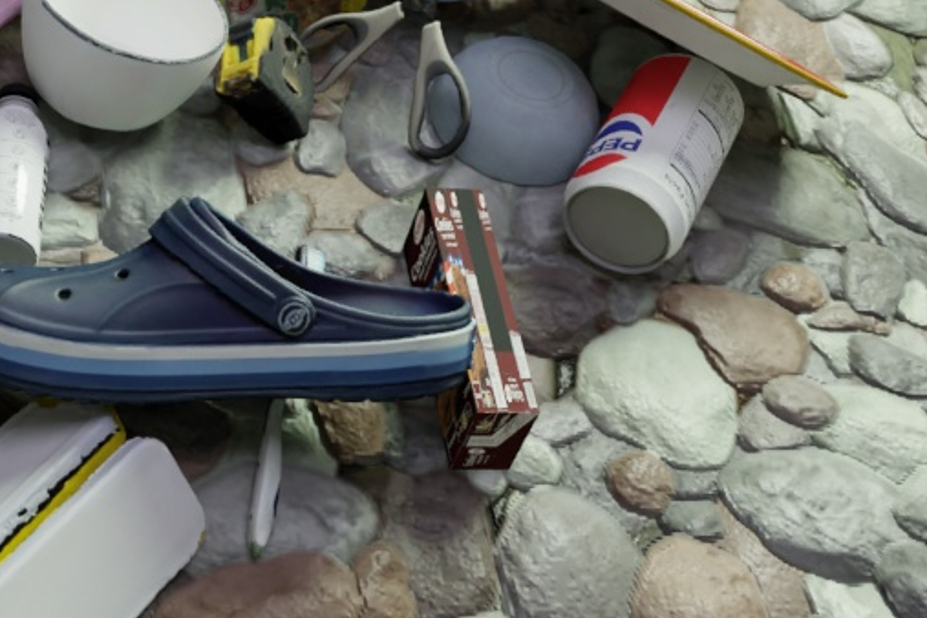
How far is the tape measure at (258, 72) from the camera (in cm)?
95.9
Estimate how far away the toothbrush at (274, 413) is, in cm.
83.9
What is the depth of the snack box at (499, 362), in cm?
86.7
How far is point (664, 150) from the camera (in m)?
0.931
